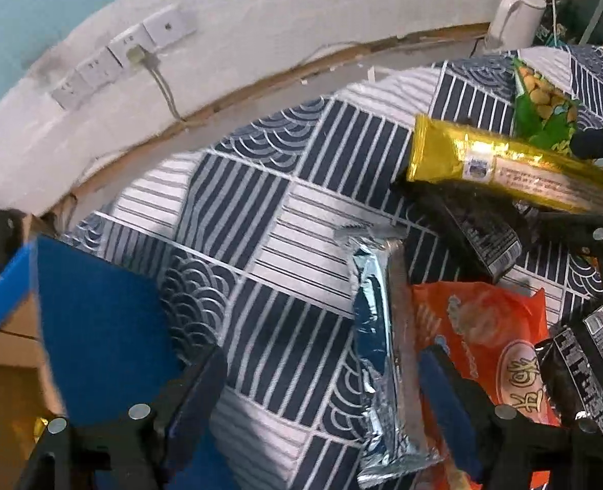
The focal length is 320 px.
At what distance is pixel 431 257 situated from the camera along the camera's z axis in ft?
0.64

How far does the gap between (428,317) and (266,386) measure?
10.3cm

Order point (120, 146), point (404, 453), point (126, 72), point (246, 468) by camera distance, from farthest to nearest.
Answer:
point (120, 146) → point (126, 72) → point (246, 468) → point (404, 453)

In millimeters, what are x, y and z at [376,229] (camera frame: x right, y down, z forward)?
(47, -10, 193)

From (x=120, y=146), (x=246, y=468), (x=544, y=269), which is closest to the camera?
(x=246, y=468)

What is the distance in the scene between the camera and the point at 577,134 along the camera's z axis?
4.98 inches

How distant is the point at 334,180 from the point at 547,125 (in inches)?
6.92

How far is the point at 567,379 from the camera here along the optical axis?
13.6 cm

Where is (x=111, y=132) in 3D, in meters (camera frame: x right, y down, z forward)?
(-0.485, -0.292, 0.658)

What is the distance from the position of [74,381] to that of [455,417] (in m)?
0.15

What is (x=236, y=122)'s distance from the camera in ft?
2.42

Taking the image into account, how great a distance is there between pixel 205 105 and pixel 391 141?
66.6 centimetres

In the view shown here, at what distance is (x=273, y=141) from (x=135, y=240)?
135mm

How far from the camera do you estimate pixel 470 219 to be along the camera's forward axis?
0.18m

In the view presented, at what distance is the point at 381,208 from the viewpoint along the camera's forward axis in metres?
0.21

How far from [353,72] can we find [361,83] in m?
0.61

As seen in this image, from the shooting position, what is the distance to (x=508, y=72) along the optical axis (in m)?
0.22

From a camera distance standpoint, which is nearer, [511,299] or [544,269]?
[511,299]

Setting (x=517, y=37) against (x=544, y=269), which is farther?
(x=517, y=37)

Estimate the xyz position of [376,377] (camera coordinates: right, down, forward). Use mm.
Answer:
(40, 72, 157)

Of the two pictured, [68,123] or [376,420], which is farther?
[68,123]

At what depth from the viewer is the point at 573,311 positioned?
16.9 centimetres

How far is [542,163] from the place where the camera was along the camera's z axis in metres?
0.14
